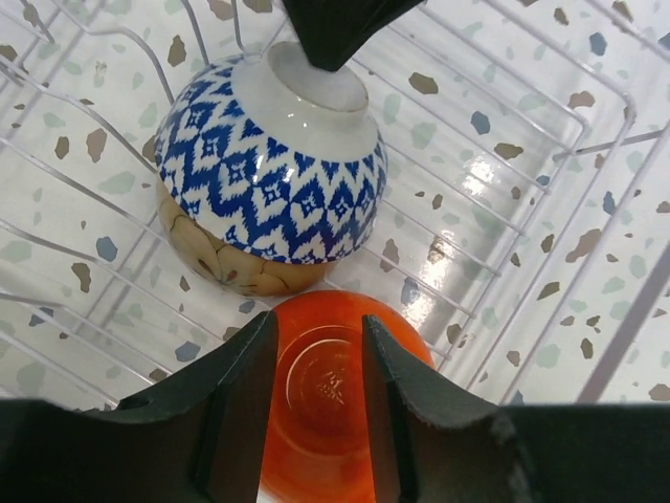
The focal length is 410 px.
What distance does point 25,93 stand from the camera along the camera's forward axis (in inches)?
9.87

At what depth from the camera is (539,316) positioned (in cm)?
27.1

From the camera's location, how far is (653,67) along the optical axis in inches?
10.97

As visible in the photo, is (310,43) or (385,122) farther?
(385,122)

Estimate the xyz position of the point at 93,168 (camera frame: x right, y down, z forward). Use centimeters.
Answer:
(-15.5, -5.4, 25.3)

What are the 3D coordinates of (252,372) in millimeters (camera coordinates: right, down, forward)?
(-22, 30, 103)

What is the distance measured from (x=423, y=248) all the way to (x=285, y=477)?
0.160 metres

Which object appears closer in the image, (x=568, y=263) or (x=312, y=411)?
(x=312, y=411)

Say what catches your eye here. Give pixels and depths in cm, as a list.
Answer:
- orange bowl (335, 397): 15.6 cm
- tan bowl (225, 263): 18.3 cm

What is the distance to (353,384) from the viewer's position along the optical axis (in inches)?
6.23

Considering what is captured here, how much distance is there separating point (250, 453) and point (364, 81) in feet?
0.766

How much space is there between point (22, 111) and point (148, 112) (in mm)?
76

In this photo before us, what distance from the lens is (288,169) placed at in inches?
6.30

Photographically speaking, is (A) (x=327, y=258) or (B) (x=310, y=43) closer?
(B) (x=310, y=43)

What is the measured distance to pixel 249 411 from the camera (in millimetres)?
101

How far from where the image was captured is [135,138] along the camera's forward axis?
0.836ft

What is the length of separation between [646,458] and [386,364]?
0.067 meters

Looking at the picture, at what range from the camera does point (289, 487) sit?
15.7 centimetres
